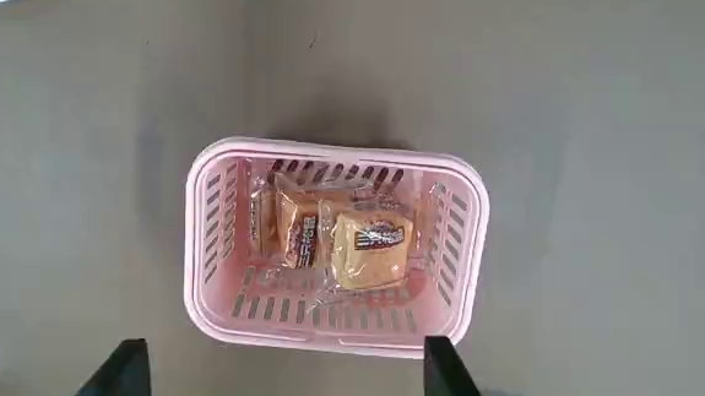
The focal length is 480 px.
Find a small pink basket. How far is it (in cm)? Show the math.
Position in the image: (210, 244)
Edges: (185, 236), (480, 261)
Size in pixels = sqrt((480 - 185)**2 + (261 - 236)**2) = 296 px
Actual size ~ 27.0 cm
Depth = focal length * actual size / size in pixels = 480 * 27.0 / 296 = 43.8 cm
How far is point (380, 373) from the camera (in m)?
0.633
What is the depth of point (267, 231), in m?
0.548
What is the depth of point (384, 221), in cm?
47.7
